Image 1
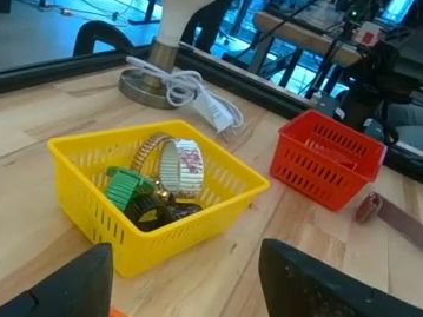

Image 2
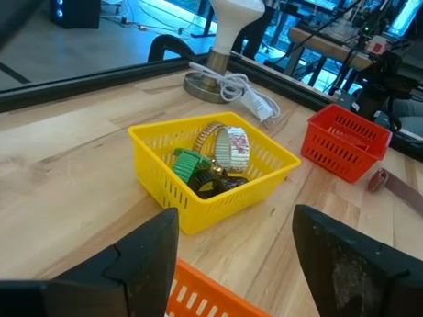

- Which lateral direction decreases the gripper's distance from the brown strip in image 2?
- Right
